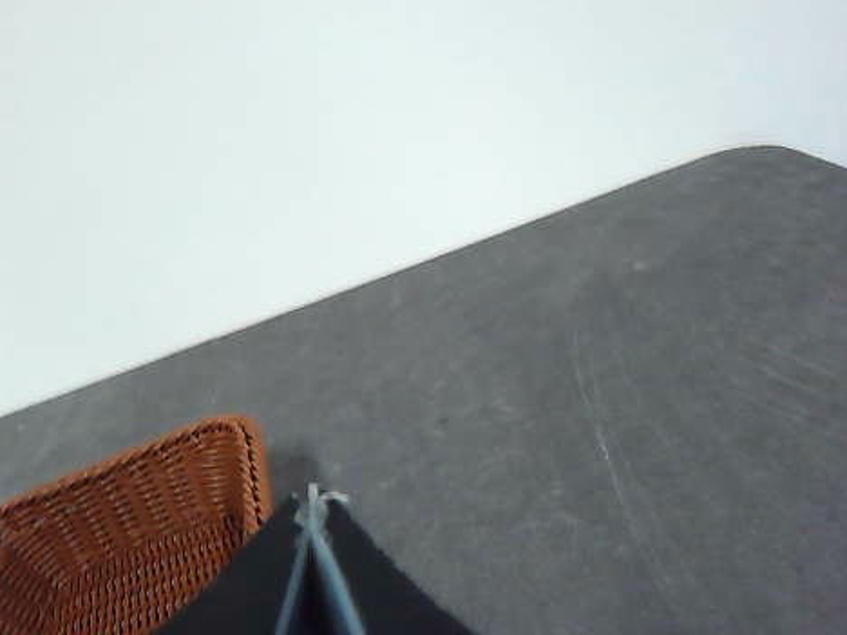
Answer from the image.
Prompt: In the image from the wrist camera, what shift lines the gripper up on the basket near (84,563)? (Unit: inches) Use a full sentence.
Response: You point straight at the basket after moving 5.9 inches to the left and 9.5 inches down.

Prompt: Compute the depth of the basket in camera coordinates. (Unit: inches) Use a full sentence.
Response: The distance from the camera to the basket comes out to 20.7 inches.

